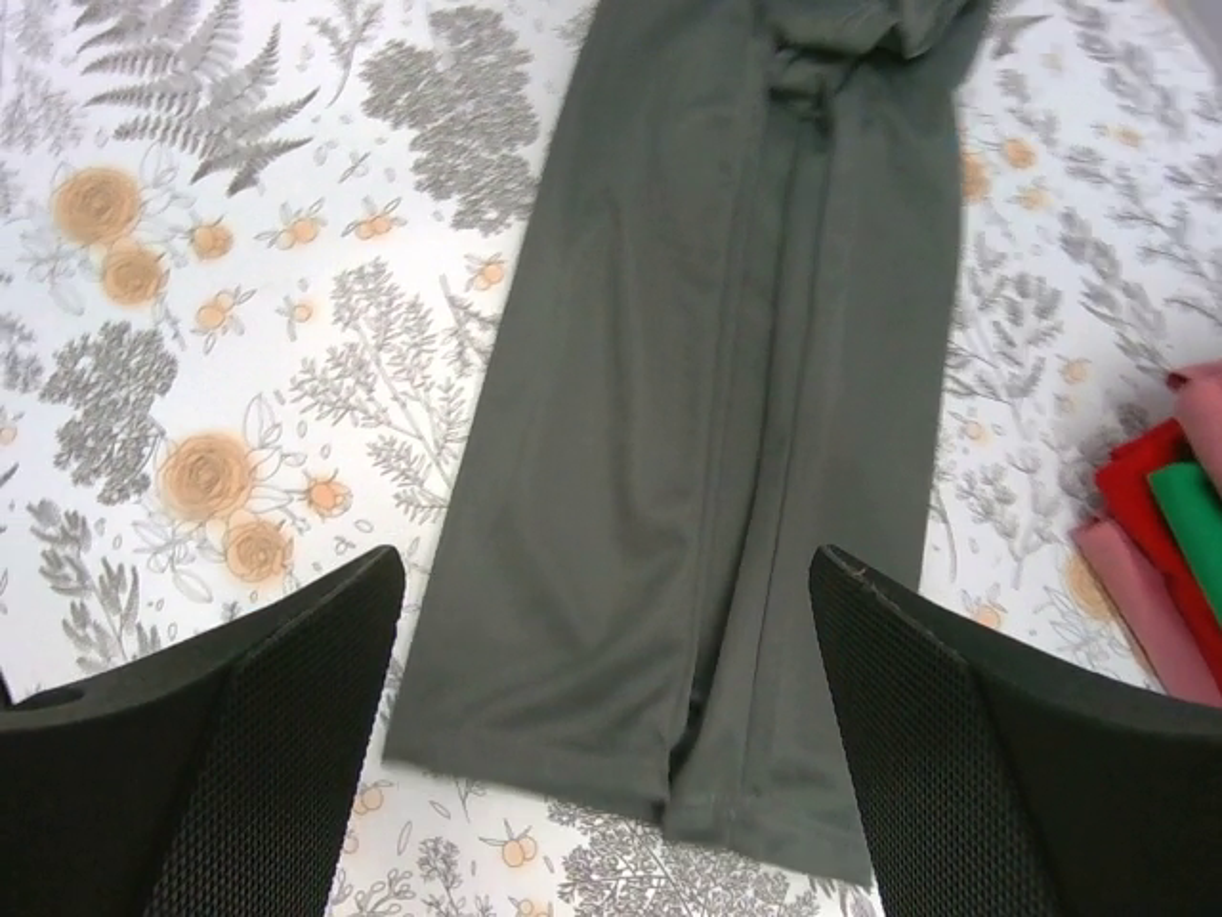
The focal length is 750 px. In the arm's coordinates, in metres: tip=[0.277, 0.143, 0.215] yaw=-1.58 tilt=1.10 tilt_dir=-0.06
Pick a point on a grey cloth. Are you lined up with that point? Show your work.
Grey cloth: at (715, 381)
Going straight down, the gripper lands at: (564, 604)
Gap right in the image: about 0.072 m
Gap up in the image: about 0.108 m
Image right, in the arm's axes = (cos(yaw), sin(yaw)) = (cos(-1.58), sin(-1.58)) = (-0.009, -1.000)
Image up, in the arm's axes = (-sin(yaw), cos(yaw)) = (1.000, -0.009)
Move = gap right * image right + gap up * image up = 0.072 * (-0.009, -1.000) + 0.108 * (1.000, -0.009) = (0.107, -0.073) m
Goal = tip + move = (0.277, 0.143) + (0.107, -0.073) = (0.384, 0.070) m
Distance to move = sqrt(0.107^2 + (-0.073)^2) = 0.130 m
Lined up (within 0.02 m)? 0.130 >= 0.02, so no
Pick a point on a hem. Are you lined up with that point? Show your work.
Hem: at (625, 788)
Going straight down, the gripper lands at: (564, 604)
Gap right in the image: about 0.029 m
Gap up in the image: about -0.080 m
Image right, in the arm's axes = (cos(yaw), sin(yaw)) = (cos(-1.58), sin(-1.58)) = (-0.009, -1.000)
Image up, in the arm's axes = (-sin(yaw), cos(yaw)) = (1.000, -0.009)
Move = gap right * image right + gap up * image up = 0.029 * (-0.009, -1.000) + (-0.080) * (1.000, -0.009) = (-0.080, -0.028) m
Goal = tip + move = (0.277, 0.143) + (-0.080, -0.028) = (0.197, 0.115) m
Distance to move = sqrt((-0.080)^2 + (-0.028)^2) = 0.085 m
Lined up (within 0.02 m)? 0.085 >= 0.02, so no
